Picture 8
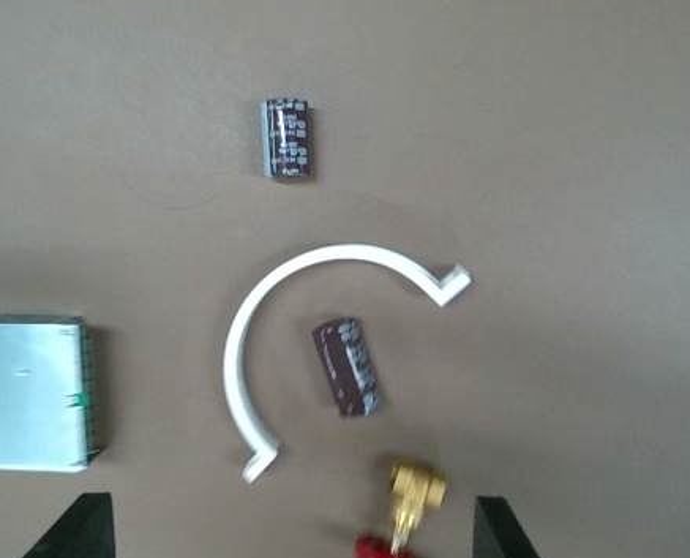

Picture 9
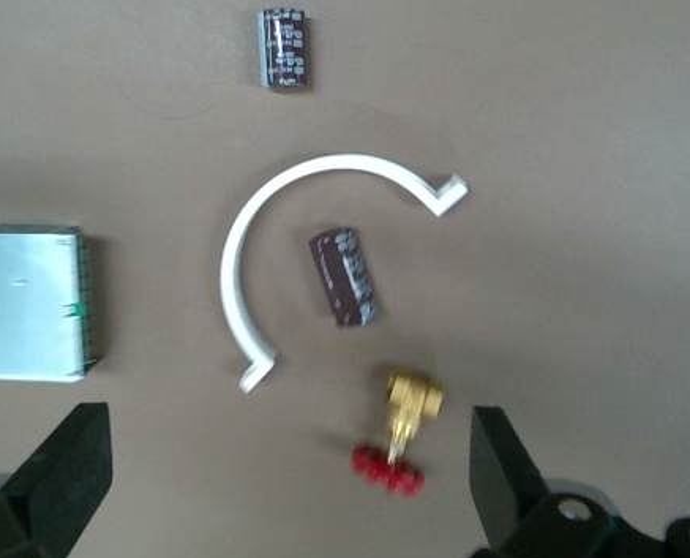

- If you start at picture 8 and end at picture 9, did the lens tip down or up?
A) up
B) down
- B
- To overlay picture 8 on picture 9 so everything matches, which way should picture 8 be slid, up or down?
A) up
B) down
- A
